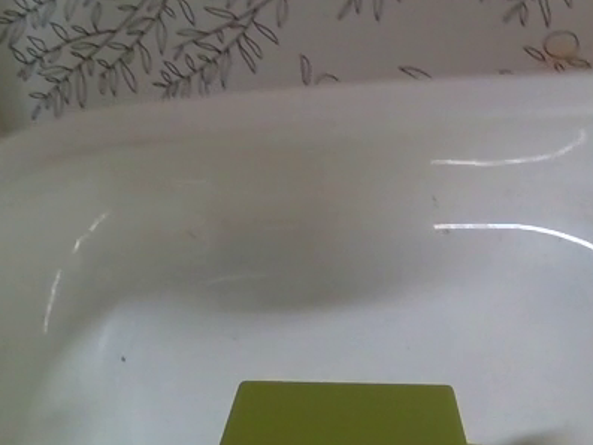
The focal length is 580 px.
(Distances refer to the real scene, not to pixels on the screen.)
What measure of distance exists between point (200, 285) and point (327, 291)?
0.03 m

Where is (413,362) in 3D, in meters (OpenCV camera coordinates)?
(0.027, 0.032, 0.131)

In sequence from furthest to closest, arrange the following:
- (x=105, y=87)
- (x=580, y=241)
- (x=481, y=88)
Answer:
(x=105, y=87), (x=580, y=241), (x=481, y=88)

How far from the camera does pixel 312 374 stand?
13.3 centimetres

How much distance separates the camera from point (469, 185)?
4.73 inches

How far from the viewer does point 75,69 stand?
0.14m

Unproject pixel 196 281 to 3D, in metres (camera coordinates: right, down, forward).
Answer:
(-0.023, 0.014, 0.133)

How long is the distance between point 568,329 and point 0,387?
12.2 centimetres

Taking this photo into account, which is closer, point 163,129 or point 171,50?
point 163,129

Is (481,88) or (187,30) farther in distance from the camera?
(187,30)

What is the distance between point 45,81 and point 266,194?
0.205ft

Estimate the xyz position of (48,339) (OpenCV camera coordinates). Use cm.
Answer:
(-5.4, 2.6, 12.7)

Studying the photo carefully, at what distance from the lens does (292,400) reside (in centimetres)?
7.9

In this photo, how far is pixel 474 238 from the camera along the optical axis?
127mm

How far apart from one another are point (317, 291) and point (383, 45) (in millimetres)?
60

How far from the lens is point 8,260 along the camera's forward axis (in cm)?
10.7

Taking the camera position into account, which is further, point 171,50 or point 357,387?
point 171,50

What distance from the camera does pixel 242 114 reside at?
82 mm

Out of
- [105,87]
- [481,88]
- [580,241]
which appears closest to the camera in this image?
[481,88]

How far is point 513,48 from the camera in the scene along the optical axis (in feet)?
0.45

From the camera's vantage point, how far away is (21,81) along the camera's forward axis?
144mm

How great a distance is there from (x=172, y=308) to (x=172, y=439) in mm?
31

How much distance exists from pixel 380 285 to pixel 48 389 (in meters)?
0.08
